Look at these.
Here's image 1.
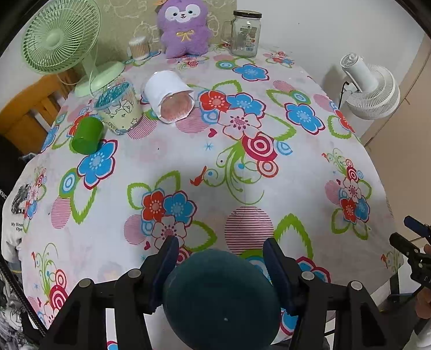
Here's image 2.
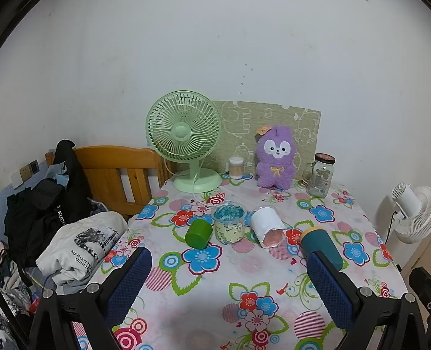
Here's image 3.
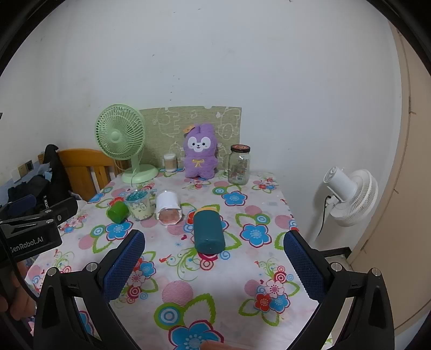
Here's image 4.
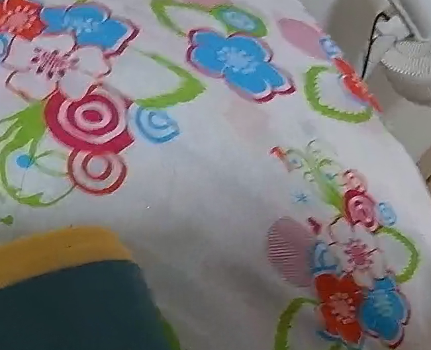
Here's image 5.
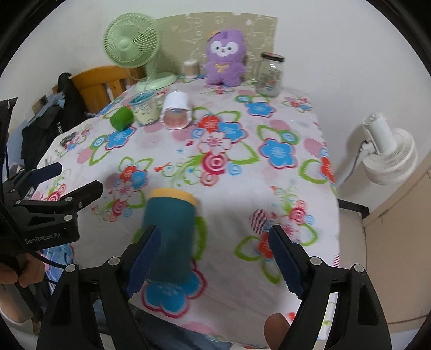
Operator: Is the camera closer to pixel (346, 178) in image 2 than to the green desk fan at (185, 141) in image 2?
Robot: no
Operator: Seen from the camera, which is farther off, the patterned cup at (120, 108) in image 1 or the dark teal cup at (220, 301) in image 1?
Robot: the patterned cup
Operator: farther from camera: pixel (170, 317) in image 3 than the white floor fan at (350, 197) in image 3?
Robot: no
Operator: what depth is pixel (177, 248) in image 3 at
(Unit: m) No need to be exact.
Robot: 0.36 m
